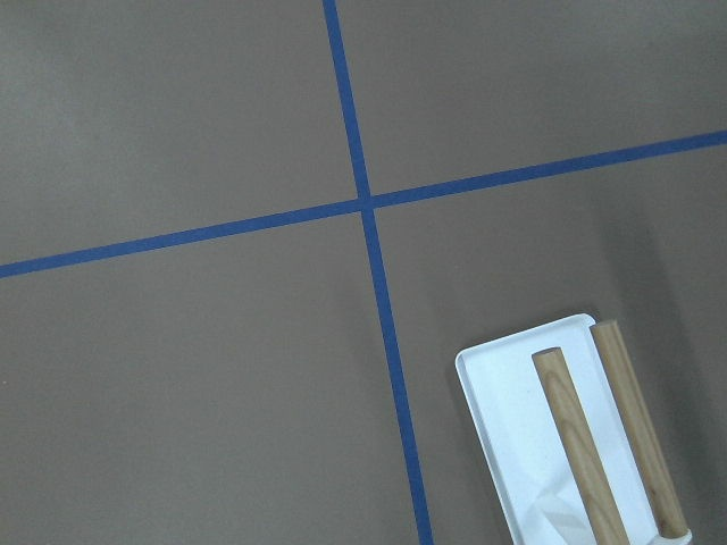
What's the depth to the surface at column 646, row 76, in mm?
396 millimetres
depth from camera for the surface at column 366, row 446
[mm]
388 millimetres
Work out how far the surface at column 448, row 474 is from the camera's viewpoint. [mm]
382 millimetres
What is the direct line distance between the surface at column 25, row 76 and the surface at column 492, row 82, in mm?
374 millimetres
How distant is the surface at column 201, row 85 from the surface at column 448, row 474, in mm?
351 millimetres
